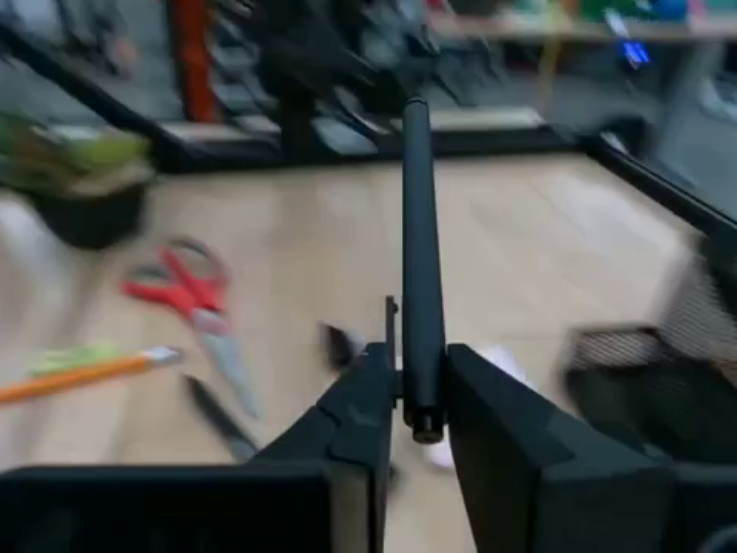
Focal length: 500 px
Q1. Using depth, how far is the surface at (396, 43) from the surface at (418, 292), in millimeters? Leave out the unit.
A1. 330

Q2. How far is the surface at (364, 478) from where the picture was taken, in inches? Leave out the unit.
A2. 2.2

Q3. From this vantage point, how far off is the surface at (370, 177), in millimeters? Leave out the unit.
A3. 557

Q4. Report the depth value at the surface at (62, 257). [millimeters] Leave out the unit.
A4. 408

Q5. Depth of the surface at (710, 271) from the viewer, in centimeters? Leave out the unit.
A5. 25.2

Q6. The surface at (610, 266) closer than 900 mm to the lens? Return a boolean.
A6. True

